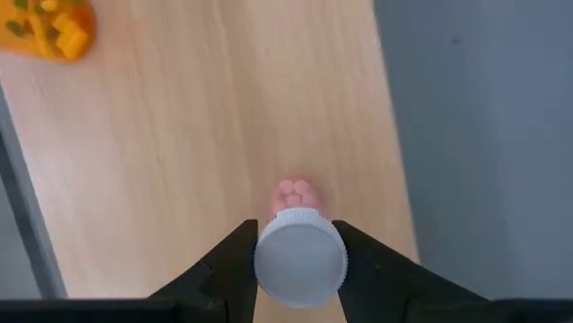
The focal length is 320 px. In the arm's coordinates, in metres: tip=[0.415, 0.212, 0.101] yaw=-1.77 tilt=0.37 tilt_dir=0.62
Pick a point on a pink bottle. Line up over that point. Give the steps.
Pink bottle: at (300, 256)
Going straight down, the gripper lands at: (295, 234)
Offset right in the image ≈ 0.006 m
Offset up in the image ≈ 0.001 m
Image right, in the arm's axes = (cos(yaw), sin(yaw)) = (cos(-1.77), sin(-1.77)) = (-0.198, -0.980)
Image up, in the arm's axes = (-sin(yaw), cos(yaw)) = (0.980, -0.198)
Move = offset right × image right + offset up × image up = 0.006 × (-0.198, -0.980) + 0.001 × (0.980, -0.198) = (0.000, -0.006) m
New position = tip + move = (0.415, 0.212) + (0.000, -0.006) = (0.415, 0.206) m
Distance to move = √(0.000² + (-0.006)²) = 0.006 m
Lined up already (within 0.02 m)? 0.006 < 0.02, so yes
